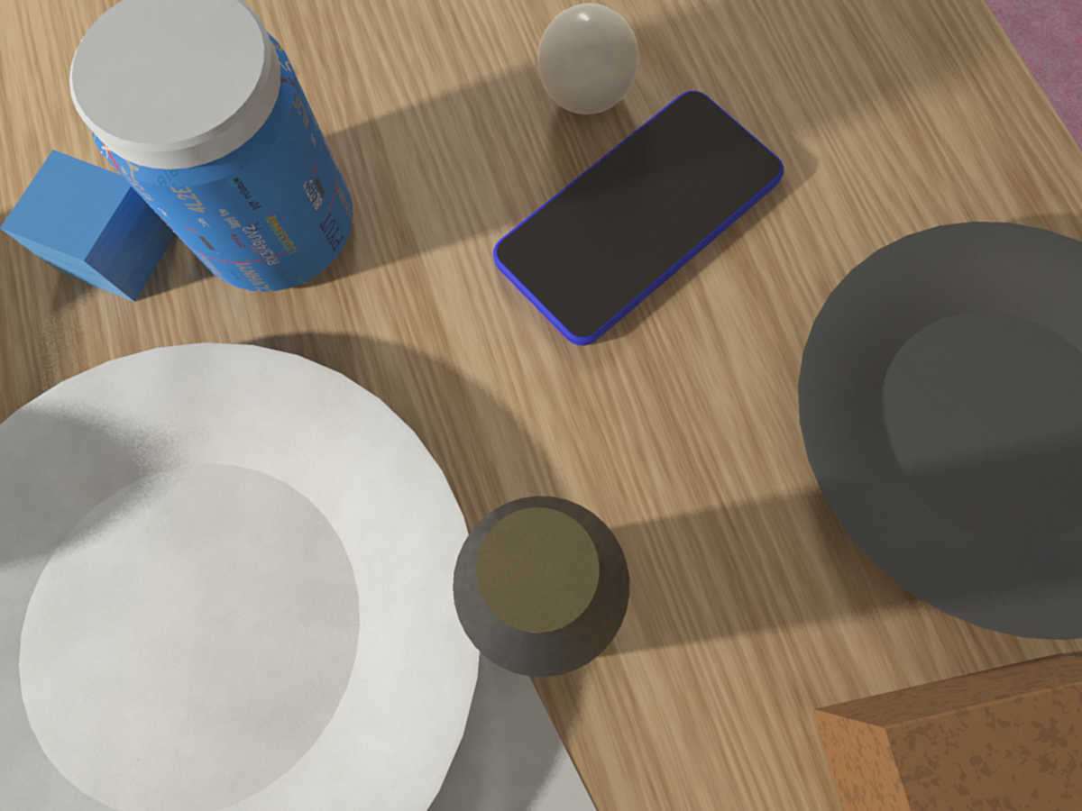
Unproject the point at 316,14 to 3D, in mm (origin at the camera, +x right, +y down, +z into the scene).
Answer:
(-130, -227, 455)

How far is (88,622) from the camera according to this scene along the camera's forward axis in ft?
1.161

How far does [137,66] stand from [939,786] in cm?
38.8

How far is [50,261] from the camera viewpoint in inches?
15.46

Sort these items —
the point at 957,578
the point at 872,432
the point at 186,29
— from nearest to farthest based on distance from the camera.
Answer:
the point at 186,29
the point at 957,578
the point at 872,432

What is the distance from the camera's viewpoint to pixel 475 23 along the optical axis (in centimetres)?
45.1

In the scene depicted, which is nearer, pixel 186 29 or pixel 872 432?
pixel 186 29

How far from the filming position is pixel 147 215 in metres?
0.389

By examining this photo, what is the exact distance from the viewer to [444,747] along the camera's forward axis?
32.3 cm

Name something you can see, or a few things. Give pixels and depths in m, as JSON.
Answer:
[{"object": "ball", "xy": [588, 59], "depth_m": 0.386}, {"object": "phone", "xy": [637, 216], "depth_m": 0.404}]

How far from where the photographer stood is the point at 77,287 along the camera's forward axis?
407 mm

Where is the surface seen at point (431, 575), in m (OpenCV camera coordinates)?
(-0.049, 0.075, 0.347)

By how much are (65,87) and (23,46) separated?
4.1cm

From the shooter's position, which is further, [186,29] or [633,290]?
[633,290]

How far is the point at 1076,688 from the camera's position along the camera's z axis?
10.74 inches

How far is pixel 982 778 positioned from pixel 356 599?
0.252 m

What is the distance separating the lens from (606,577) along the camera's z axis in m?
0.222

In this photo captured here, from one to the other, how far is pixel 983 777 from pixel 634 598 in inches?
5.75
